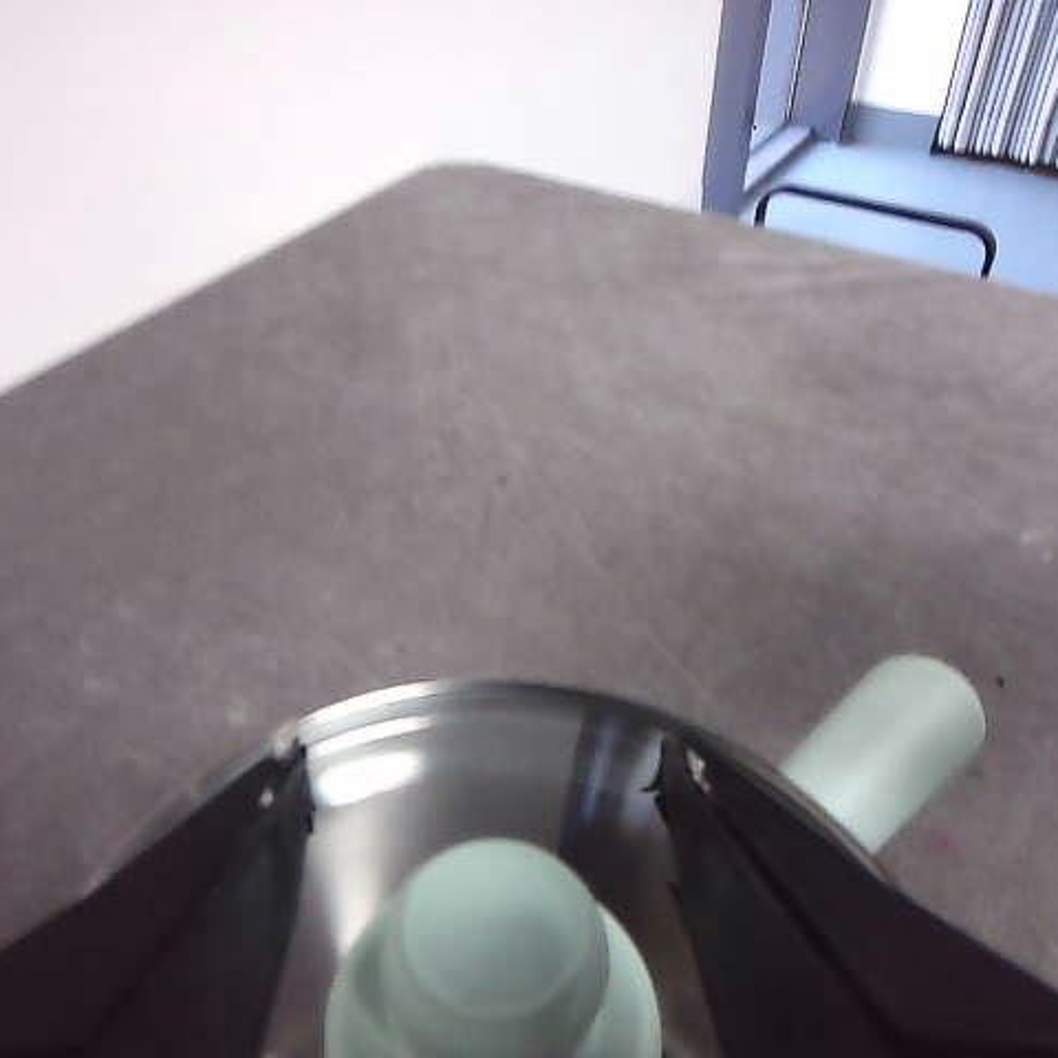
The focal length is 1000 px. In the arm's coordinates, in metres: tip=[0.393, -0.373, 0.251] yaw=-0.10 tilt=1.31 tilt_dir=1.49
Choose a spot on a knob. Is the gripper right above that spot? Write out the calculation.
Knob: pixel (494, 959)
Spot straight below the gripper: (509, 908)
Offset right in the picture: about -0.001 m
Offset up in the picture: about -0.007 m
Picture right, in the arm's axes = (cos(yaw), sin(yaw)) = (cos(-0.10), sin(-0.10)) = (0.995, -0.100)
Picture up, in the arm's axes = (-sin(yaw), cos(yaw)) = (0.100, 0.995)
Move = offset right * picture right + offset up * picture up = -0.001 * (0.995, -0.100) + (-0.007) * (0.100, 0.995) = (-0.002, -0.007) m
Goal = tip + move = (0.393, -0.373) + (-0.002, -0.007) = (0.391, -0.380) m
Distance to move = sqrt((-0.002)^2 + (-0.007)^2) = 0.007 m
Lined up (within 0.02 m)? 0.007 < 0.02, so yes
